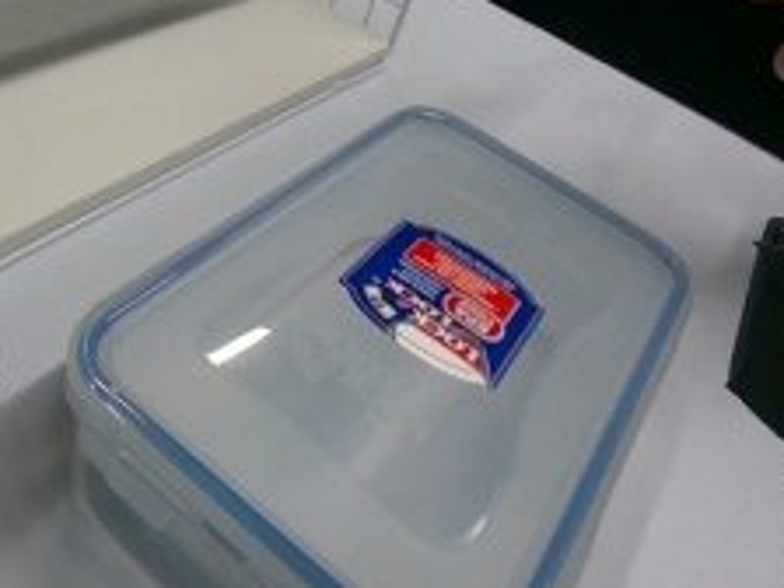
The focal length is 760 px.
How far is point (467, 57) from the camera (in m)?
0.505
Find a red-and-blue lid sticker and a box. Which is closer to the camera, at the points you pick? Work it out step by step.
Red-and-blue lid sticker: at (432, 292), depth: about 22.5 cm
Box: at (358, 386), depth: about 19.4 cm
Comparison: 19.4 < 22.5
Closer: box
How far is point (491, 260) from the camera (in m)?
0.245
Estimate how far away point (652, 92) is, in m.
0.541
